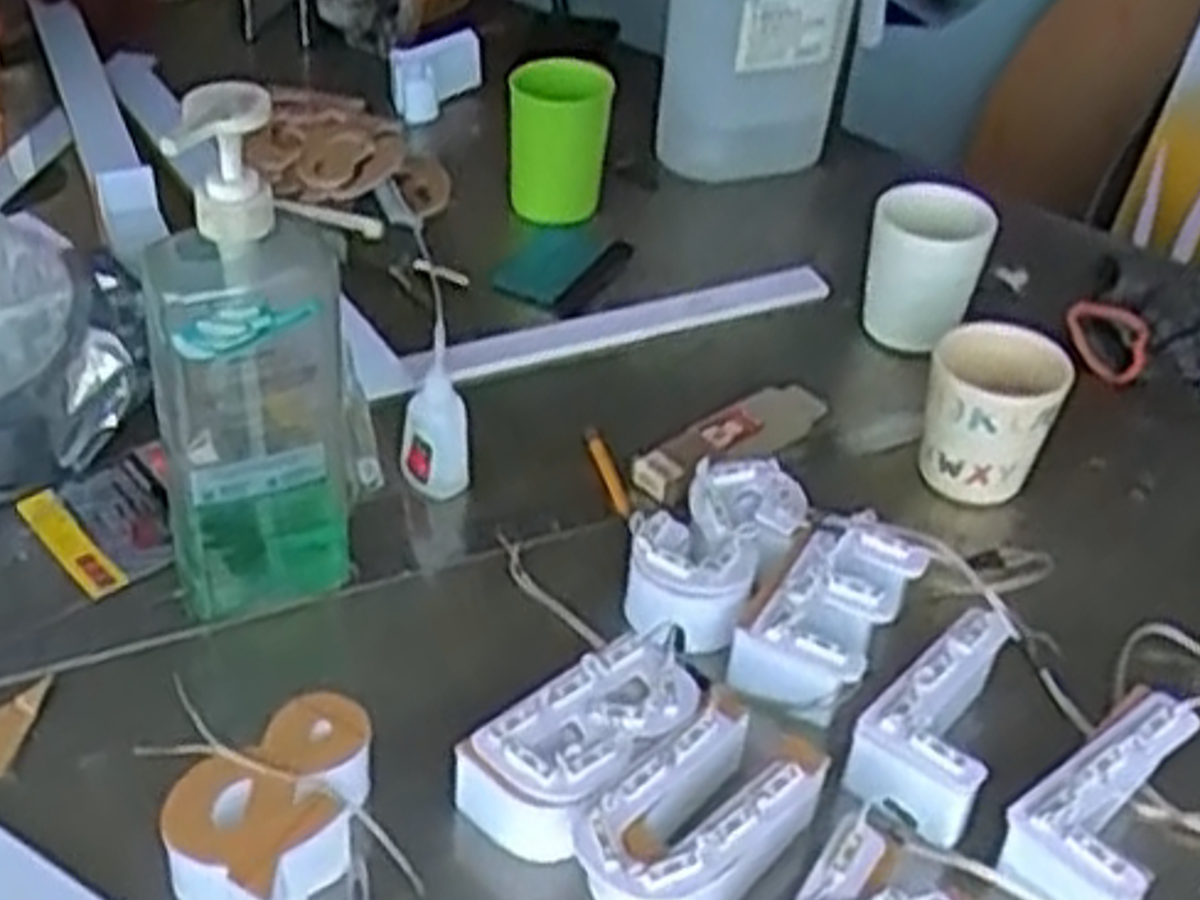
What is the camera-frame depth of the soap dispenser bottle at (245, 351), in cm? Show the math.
Edges: (218, 80), (279, 605)
True size across the view ≈ 26.1 cm
Size in the image = √((279 - 218)² + (605 - 80)²) = 529 px
Focal length ≈ 1510 px
Depth = focal length × true size / size in the image = 1510 × 26.1 / 529 = 74.5 cm
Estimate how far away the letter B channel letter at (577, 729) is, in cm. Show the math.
Edges: (672, 624), (487, 836)
True size across the view ≈ 13.3 cm
Size in the image = √((672 - 487)² + (836 - 624)²) = 281 px
Depth = focal length × true size / size in the image = 1510 × 13.3 / 281 = 71.5 cm
